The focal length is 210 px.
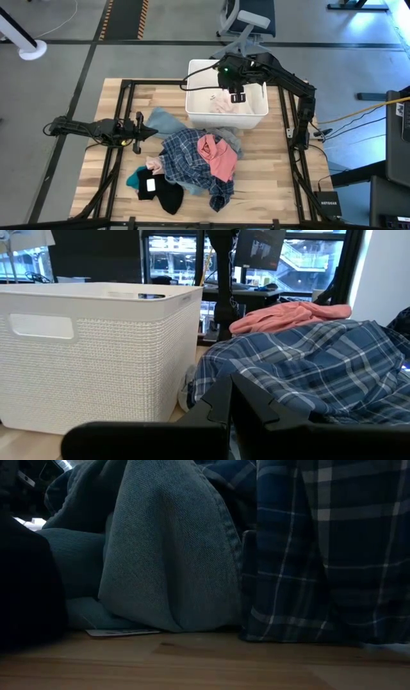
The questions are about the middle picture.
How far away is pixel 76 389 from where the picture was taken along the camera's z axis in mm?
296

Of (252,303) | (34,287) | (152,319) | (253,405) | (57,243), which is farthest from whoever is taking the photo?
(57,243)

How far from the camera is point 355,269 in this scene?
668 millimetres

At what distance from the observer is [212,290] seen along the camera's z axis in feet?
4.259

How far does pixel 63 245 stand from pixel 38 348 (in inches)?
133.13

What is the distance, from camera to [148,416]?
29.9 cm

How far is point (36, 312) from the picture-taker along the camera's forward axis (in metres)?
0.253

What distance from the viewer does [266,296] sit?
1.186 metres

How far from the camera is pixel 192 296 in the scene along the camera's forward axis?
0.399m

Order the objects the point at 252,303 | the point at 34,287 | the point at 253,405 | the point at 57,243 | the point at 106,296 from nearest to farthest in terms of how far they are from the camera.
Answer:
1. the point at 253,405
2. the point at 34,287
3. the point at 106,296
4. the point at 252,303
5. the point at 57,243

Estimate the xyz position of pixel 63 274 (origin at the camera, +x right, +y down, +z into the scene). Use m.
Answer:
(-2.039, -1.026, 2.927)

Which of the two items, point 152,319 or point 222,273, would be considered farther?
point 222,273

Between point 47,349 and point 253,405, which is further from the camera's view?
point 47,349

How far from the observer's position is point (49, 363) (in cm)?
28.5

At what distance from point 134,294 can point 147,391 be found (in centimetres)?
38.8

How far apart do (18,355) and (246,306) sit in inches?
43.20

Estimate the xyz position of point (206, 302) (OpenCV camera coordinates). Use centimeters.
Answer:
(-0.1, -29.4, 137.5)

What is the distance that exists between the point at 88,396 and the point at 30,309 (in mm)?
136

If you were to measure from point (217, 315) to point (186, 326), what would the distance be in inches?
13.50

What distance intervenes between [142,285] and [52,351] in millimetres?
357

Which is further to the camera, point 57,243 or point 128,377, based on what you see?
point 57,243

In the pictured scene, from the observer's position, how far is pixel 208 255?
3.512ft

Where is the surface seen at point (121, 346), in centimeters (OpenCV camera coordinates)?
(-10.6, -0.1, 25.6)
